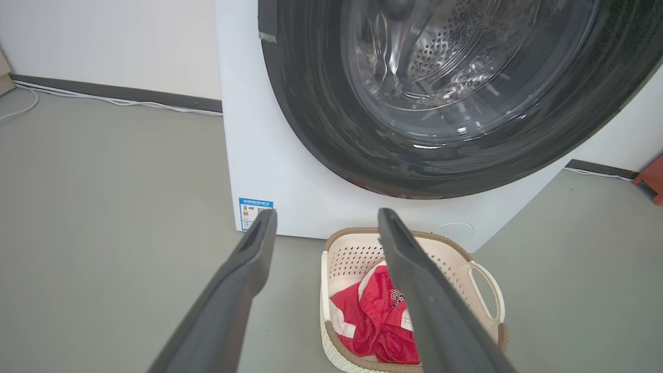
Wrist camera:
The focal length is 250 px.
(1) How far is the basket at pixel x=357, y=254 from the spot at x=330, y=274?
Solution: 2.8 inches.
(2) Quick sanity check: the basket at pixel x=357, y=254 more than 14 inches out from the camera? Yes or no?
Solution: Yes.
(3) From this vantage point, how far off is the spot at x=263, y=145?
Solution: 17.5 inches.
(4) i need the depth for the spot at x=587, y=338
Solution: 23.7 inches.
(5) Can you estimate how far the spot at x=506, y=196 is from the spot at x=545, y=68?
Solution: 9.7 inches.
(6) Does the camera see the spot at x=168, y=198 at a greater distance than the spot at x=545, y=68? Yes or no?
Solution: Yes.
